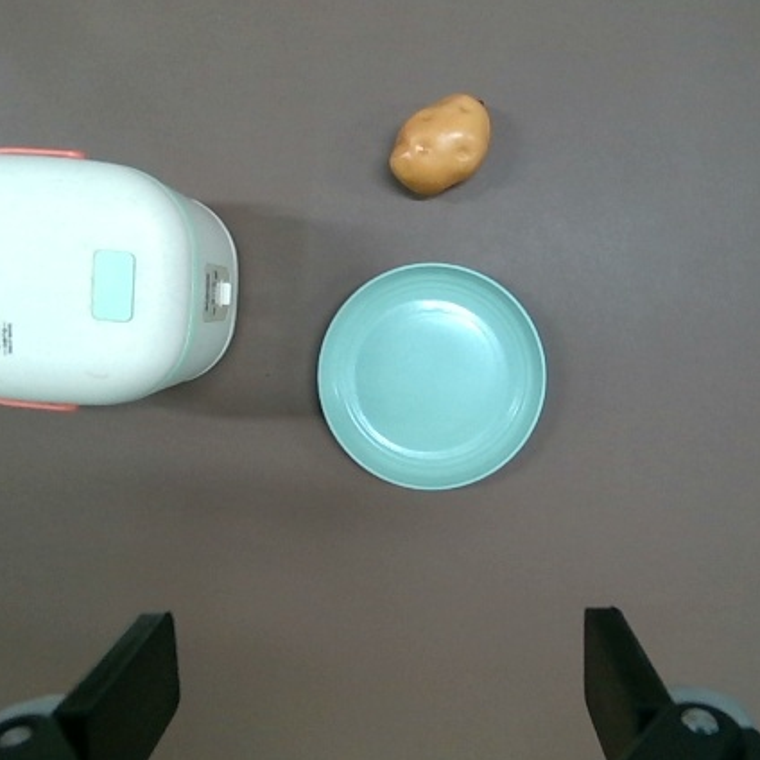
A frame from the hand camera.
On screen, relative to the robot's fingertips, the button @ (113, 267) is higher.
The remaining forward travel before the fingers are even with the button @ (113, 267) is 11.5 inches.
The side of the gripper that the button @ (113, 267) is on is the left.
